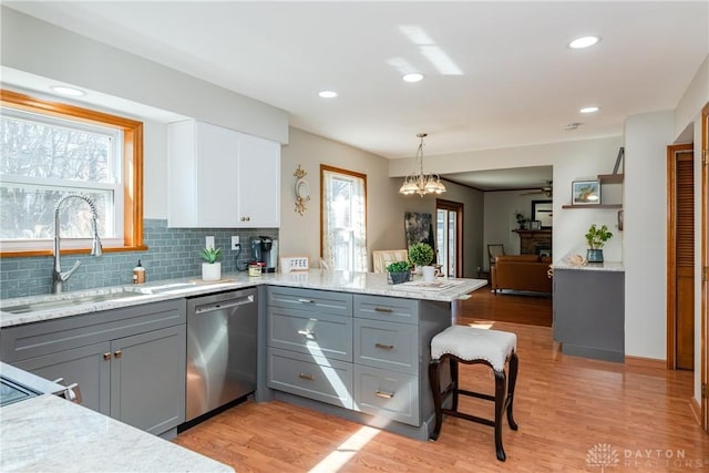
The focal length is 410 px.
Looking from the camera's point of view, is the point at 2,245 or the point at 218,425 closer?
the point at 2,245

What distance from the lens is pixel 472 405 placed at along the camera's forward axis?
3113 millimetres

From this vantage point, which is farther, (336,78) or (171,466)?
(336,78)

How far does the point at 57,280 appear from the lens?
2457 millimetres

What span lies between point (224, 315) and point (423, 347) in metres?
1.40

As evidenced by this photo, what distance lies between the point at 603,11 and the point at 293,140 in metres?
3.11

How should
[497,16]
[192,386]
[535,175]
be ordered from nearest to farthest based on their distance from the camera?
[497,16] → [192,386] → [535,175]

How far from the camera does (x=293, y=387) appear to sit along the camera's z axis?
3088 mm

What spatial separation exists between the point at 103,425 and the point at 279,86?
9.47ft

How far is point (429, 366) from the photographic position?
2.59 metres

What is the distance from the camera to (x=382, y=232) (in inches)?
247

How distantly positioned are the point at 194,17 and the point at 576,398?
375 cm

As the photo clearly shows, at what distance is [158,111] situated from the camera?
2881mm

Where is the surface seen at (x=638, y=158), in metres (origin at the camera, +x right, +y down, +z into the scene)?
(2.80, -0.76, 4.02)

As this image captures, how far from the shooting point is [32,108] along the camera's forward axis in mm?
2457

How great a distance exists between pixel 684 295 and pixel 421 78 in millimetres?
3239

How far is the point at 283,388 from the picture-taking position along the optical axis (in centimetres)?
314

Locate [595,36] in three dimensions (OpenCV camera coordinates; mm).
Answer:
(1398, -1163, 2369)

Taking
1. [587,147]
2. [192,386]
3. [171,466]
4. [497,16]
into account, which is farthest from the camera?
[587,147]

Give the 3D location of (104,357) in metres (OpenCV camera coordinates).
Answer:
(-1.34, 0.65, 2.19)

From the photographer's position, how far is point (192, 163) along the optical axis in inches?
121

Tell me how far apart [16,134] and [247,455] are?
93.3 inches

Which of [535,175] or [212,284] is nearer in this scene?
[212,284]
